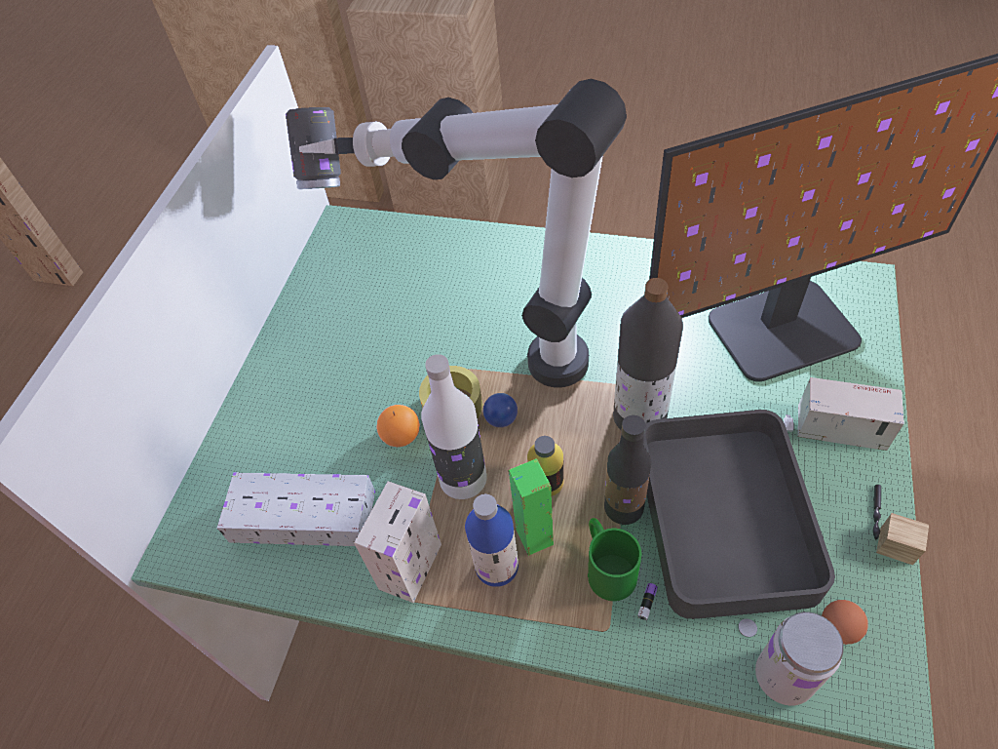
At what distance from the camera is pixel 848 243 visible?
122.1 cm

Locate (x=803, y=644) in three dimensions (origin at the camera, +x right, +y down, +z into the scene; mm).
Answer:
(356, 315, 910)

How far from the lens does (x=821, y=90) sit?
286.8 cm

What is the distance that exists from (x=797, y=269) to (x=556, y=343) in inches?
15.67

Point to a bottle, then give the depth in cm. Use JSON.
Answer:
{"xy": [647, 355], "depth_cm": 108.3}

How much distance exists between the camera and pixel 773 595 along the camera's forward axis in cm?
103.4

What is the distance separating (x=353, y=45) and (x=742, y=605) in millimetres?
2965

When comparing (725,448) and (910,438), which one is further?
(910,438)

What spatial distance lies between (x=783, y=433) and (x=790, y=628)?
1.129ft

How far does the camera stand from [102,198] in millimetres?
2809

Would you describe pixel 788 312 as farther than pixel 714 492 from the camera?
Yes

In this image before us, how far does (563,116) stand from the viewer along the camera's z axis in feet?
2.941

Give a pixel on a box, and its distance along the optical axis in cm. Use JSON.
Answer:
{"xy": [850, 413], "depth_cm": 116.6}

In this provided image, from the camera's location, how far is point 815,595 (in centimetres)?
103.7

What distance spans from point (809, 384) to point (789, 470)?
14.2 centimetres

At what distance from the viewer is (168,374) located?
3.937 feet

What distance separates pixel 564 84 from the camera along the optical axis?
301.0 cm

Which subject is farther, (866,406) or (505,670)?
(505,670)

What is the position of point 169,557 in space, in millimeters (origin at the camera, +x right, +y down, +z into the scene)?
(-507, 281, 1197)
